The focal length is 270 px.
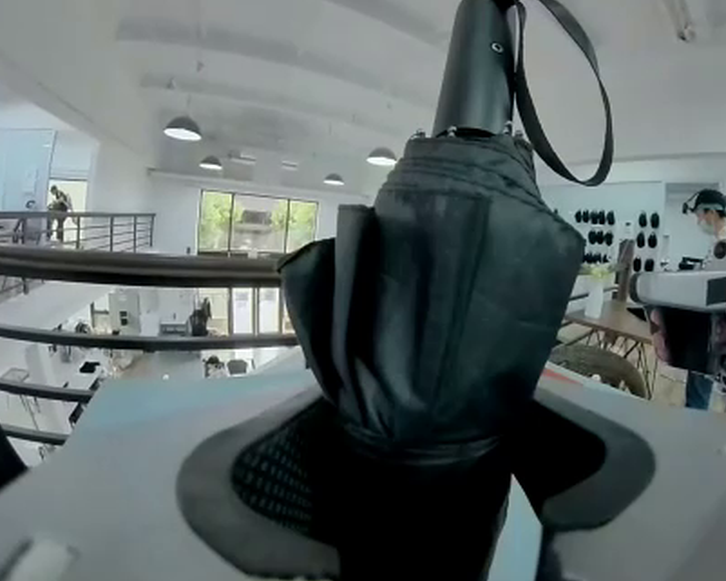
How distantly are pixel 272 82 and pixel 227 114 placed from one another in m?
1.582

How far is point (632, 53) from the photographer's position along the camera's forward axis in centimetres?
137.8

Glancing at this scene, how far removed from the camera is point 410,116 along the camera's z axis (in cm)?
463.3

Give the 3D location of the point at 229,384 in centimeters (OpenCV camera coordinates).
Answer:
(-32.0, 22.8, 63.9)

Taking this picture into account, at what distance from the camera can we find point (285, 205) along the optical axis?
7.292 meters

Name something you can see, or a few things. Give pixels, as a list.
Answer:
- umbrella [446,261]

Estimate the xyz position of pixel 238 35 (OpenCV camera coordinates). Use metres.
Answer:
(-1.877, -3.299, 2.666)

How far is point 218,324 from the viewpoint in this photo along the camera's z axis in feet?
26.008

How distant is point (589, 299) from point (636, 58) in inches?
117.84

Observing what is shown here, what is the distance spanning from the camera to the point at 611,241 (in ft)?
11.117

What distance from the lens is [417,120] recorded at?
4.718m

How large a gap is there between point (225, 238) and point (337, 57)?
5.446 m

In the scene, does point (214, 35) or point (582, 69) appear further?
point (214, 35)

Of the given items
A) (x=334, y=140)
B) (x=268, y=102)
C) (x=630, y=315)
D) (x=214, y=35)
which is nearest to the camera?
(x=630, y=315)

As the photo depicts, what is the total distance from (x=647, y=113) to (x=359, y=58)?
379.1 centimetres

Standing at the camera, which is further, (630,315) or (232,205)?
(232,205)

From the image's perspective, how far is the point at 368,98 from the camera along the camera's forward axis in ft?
13.620

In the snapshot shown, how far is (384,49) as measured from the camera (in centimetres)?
287.7
